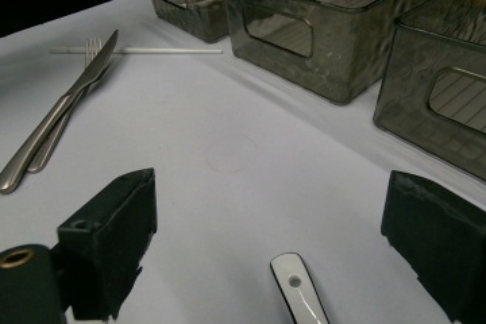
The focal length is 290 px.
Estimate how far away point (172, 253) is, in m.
0.173
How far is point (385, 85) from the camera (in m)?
0.195
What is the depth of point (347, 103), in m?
0.239
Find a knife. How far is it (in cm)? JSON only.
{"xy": [10, 176], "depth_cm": 22.8}
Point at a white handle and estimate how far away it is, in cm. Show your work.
Location: (286, 265)
Edge pixels: (284, 298), (312, 285)
Span in pixels = sqrt((312 - 284)^2 + (298 - 285)^2) = 31 px
Physical span: about 1.5 cm
Distance from the camera = focal length * physical span / span in pixels = 290 * 1.5 / 31 = 14.0 cm
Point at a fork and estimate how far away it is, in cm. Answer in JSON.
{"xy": [93, 43], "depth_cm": 39.8}
